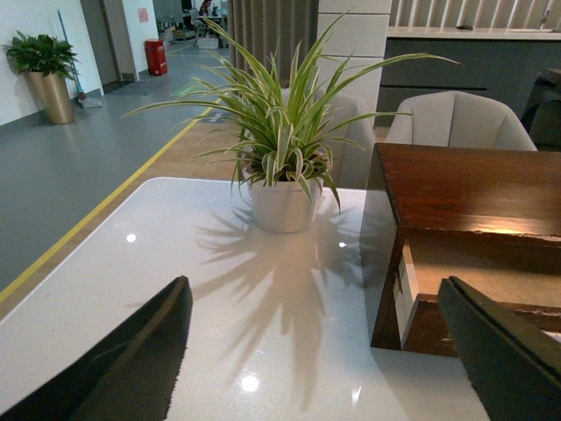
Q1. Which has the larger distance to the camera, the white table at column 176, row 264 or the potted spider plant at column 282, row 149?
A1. the white table

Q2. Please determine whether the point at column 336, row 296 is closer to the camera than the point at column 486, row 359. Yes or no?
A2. no

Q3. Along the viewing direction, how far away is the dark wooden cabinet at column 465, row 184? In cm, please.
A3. 46.1 centimetres

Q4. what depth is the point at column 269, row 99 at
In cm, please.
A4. 63.1 centimetres

